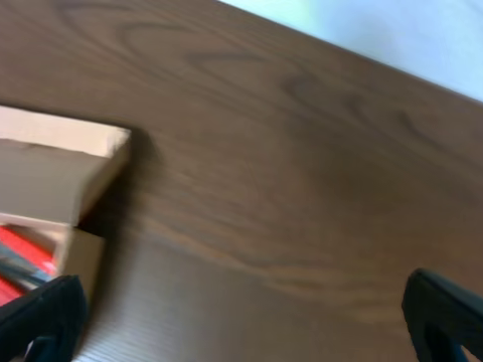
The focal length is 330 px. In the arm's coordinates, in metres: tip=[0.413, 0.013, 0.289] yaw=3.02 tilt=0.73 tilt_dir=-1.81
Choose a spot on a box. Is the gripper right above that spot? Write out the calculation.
Box: pixel (21, 166)
Going straight down, the gripper lands at: (214, 284)
Gap right in the picture ≈ -0.220 m
Gap up in the picture ≈ 0.123 m
Picture right, in the arm's axes = (cos(yaw), sin(yaw)) = (cos(3.02), sin(3.02)) = (-0.993, 0.121)
Picture up, in the arm's axes = (-sin(yaw), cos(yaw)) = (-0.121, -0.993)
Move = gap right × picture right + gap up × picture up = -0.220 × (-0.993, 0.121) + 0.123 × (-0.121, -0.993) = (0.204, -0.149) m
Target = tip + move = (0.413, 0.013) + (0.204, -0.149) = (0.617, -0.136) m
Distance to move = √(0.204² + (-0.149)²) = 0.253 m
Lined up (within 0.02 m)? 0.253 ≥ 0.02, so no
